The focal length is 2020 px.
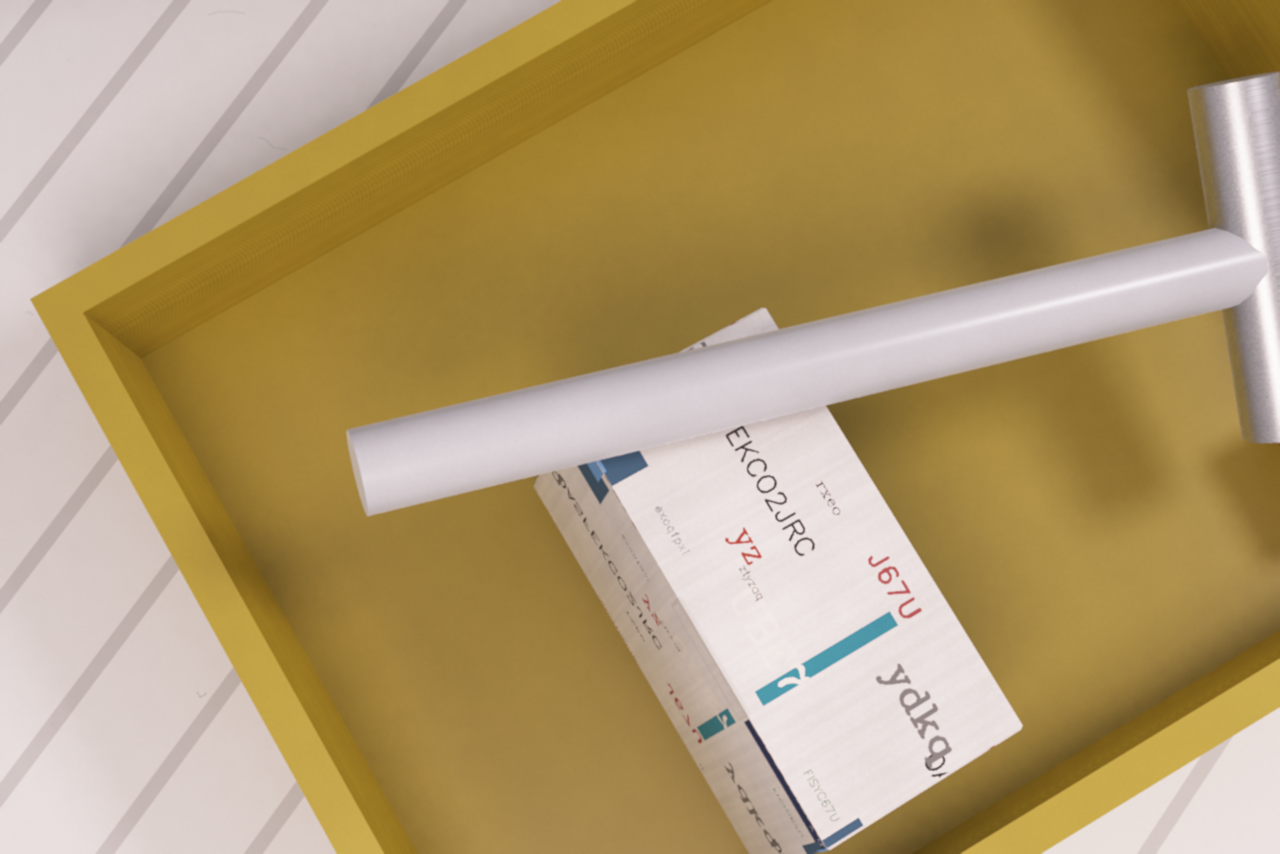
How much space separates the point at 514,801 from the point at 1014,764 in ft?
0.545

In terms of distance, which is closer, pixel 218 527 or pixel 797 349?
pixel 797 349

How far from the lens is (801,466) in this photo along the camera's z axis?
0.593 meters

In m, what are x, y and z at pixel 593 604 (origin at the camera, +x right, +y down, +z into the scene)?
(-0.016, 0.060, 0.679)

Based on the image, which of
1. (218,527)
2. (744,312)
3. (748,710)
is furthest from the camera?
(744,312)

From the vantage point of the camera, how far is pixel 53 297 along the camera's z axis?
0.623 meters

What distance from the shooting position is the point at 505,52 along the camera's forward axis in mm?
636

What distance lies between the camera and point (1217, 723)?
60.0 centimetres

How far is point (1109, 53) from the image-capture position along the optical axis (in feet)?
2.328

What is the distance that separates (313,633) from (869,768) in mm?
206

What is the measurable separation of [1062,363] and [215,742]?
1.030 feet

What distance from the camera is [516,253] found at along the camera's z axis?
0.699 m

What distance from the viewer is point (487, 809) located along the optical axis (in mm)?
668

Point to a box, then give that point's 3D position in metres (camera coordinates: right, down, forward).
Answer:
(781,622), at (0.041, 0.056, 0.580)

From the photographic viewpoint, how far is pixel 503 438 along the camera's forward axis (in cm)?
55.7

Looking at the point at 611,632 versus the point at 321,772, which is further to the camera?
the point at 611,632

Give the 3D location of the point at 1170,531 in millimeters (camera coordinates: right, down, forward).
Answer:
(179, 35, 682)

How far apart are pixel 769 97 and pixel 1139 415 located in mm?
168
